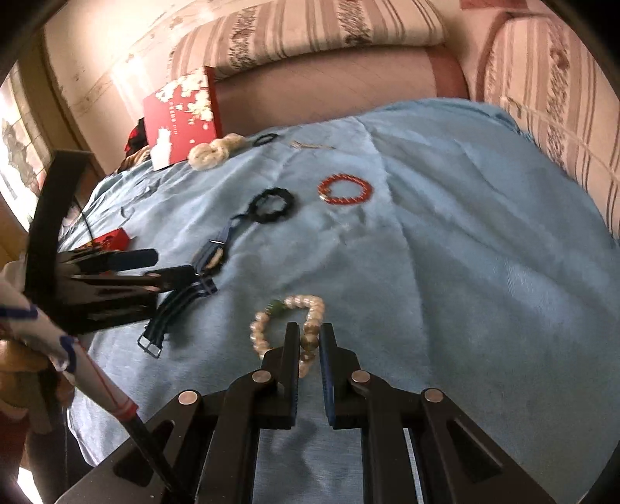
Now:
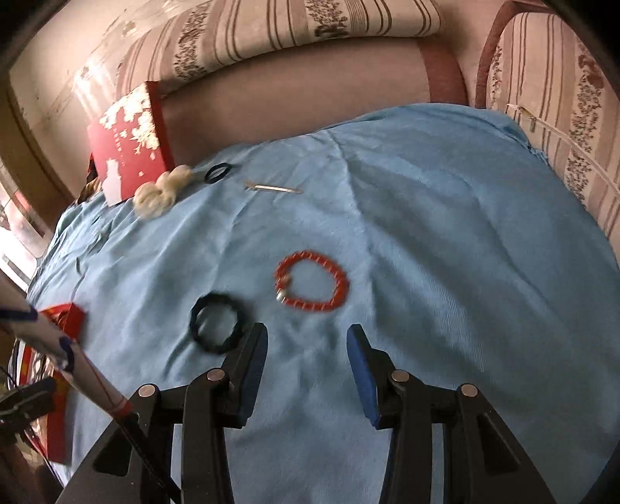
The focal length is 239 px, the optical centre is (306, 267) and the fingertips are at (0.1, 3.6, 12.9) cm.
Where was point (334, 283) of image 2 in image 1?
[362, 189]
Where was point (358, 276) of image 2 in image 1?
[378, 184]
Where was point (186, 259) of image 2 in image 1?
[244, 185]
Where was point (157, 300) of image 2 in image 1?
[217, 209]
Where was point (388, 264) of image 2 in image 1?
[399, 176]
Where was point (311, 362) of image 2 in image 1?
[348, 230]
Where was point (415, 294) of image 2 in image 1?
[420, 192]
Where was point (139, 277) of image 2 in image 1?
[195, 202]
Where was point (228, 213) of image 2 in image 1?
[277, 160]
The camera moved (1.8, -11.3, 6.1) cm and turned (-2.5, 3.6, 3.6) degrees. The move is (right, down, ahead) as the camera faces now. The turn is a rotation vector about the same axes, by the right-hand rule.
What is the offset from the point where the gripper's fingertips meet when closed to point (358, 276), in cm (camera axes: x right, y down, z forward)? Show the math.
Same point in image 1: (378, 184)
Lens distortion: too large to triangulate
Depth by eye ≈ 18.0 cm
Right of the camera = (x - centre x) · depth / focal length = (358 - 306) · 18.0 / 239 = 3.9 cm
Down from the camera = (y - centre y) · depth / focal length = (276 - 267) · 18.0 / 239 = 0.7 cm
Offset = (right, down, depth) - fingertips = (3.9, 0.7, 18.0) - (0.1, 3.6, 12.9) = (3.8, -2.9, 5.1) cm
If I closed now, would that point be between the fingertips? no
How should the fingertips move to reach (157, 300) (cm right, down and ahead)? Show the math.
Same point in image 1: (217, 209)
Lens distortion: too large to triangulate
Depth by eye ≈ 21.5 cm
Right of the camera ≈ -15.7 cm
Down from the camera ≈ 3.5 cm
Offset = (right, down, depth) - fingertips = (-15.7, 3.5, 21.5) - (0.1, 3.6, 12.9) = (-15.8, -0.1, 8.6) cm
If I closed now, would that point be between the fingertips? no
